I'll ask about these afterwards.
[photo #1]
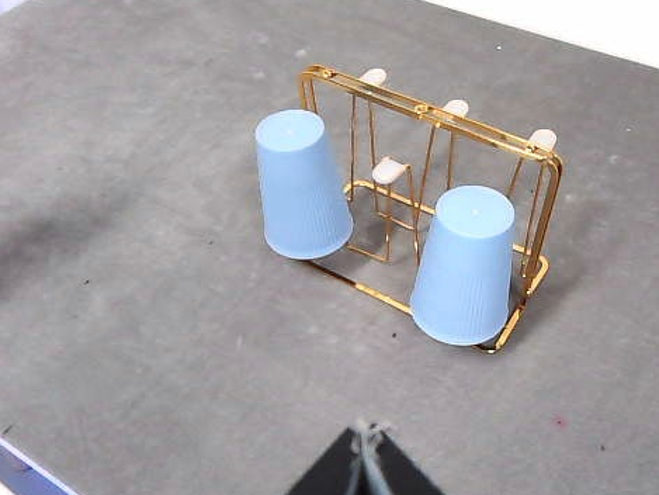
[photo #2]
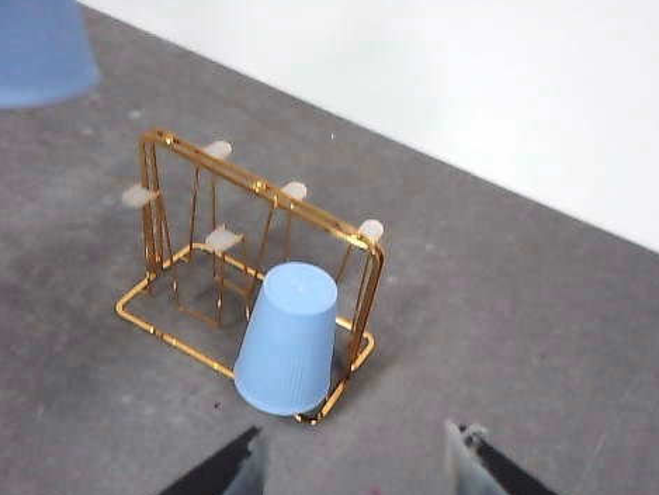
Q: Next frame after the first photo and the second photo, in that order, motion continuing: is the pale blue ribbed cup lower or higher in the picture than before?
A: Lower.
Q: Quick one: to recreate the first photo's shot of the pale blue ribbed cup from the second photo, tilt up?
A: No.
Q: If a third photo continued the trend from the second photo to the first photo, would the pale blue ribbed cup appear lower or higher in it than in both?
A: Higher.
